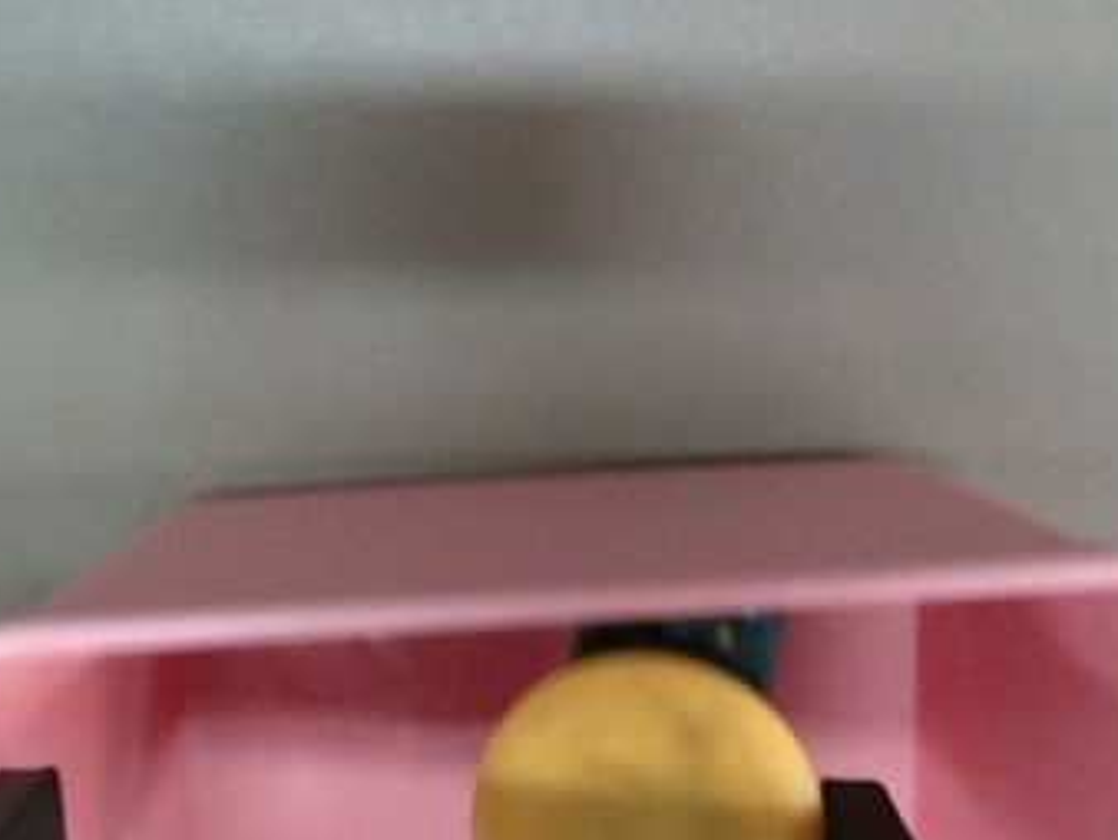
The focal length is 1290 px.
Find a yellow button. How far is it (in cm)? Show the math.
Pixel: (646, 835)
Opposite edges: (473, 829), (820, 806)
Apparent span = sqrt((820 - 473)^2 + (829 - 806)^2) = 348 px
Physical span ≈ 3.8 cm
Depth = focal length * physical span / apparent span = 1290 * 3.8 / 348 = 14.1 cm
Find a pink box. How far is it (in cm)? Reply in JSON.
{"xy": [563, 527], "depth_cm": 18.4}
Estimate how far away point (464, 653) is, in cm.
22.0
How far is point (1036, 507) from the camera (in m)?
0.224
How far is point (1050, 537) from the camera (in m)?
0.169
